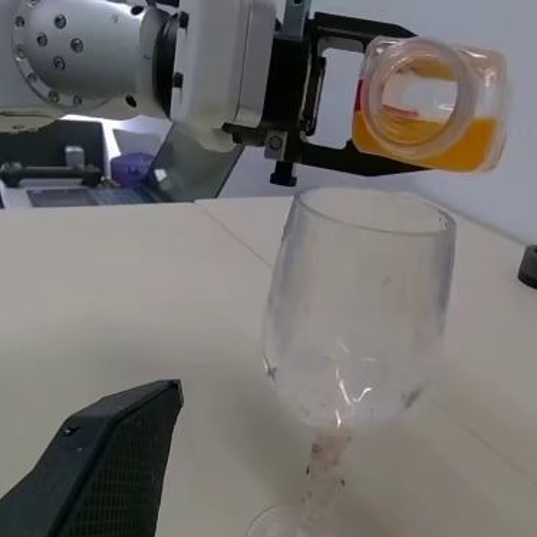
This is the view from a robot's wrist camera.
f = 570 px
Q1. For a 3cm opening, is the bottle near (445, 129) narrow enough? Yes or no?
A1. No.

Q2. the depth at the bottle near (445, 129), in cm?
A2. About 20.0cm.

